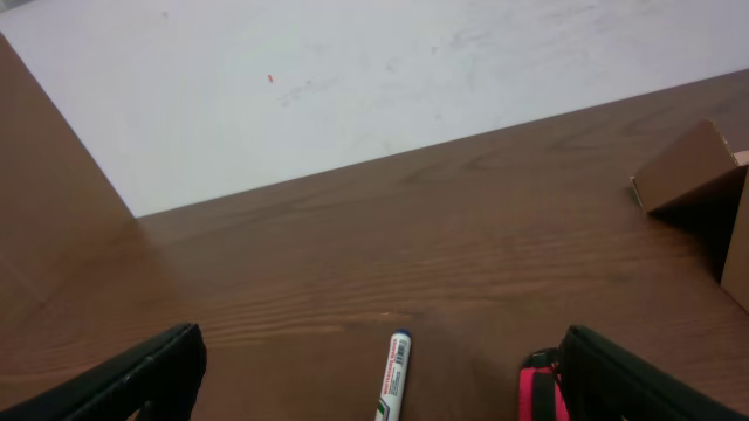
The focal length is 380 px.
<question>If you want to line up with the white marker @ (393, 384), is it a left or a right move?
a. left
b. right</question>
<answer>b.</answer>
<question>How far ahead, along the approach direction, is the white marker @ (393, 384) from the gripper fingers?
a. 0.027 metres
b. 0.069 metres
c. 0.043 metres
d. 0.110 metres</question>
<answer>d.</answer>
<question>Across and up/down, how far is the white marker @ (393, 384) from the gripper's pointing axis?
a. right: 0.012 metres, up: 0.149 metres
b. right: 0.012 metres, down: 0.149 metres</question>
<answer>b.</answer>
